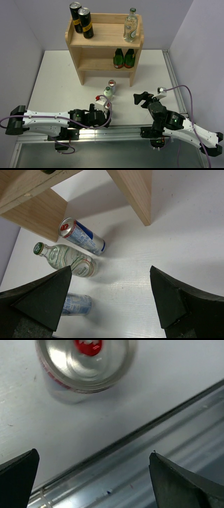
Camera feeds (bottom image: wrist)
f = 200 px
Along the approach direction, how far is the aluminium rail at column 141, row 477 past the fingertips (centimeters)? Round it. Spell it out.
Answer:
Four centimetres.
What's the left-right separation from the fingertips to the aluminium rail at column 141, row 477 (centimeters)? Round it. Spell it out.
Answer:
Right by six centimetres.
